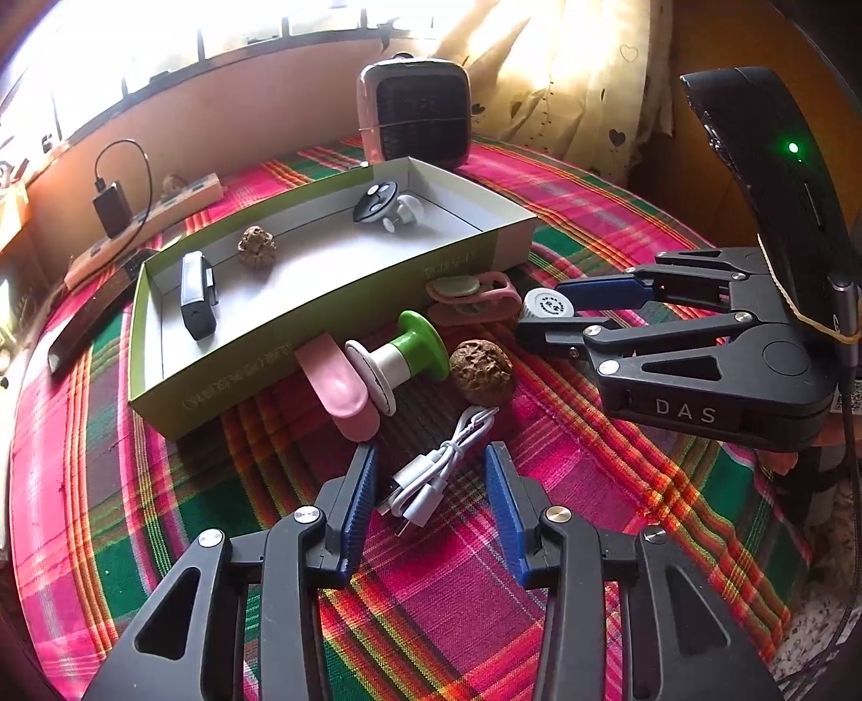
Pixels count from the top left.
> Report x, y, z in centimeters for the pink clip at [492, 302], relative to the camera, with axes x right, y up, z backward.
3.0, 3.2, -16.2
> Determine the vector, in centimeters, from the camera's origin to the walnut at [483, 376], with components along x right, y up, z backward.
2.0, -0.4, -12.7
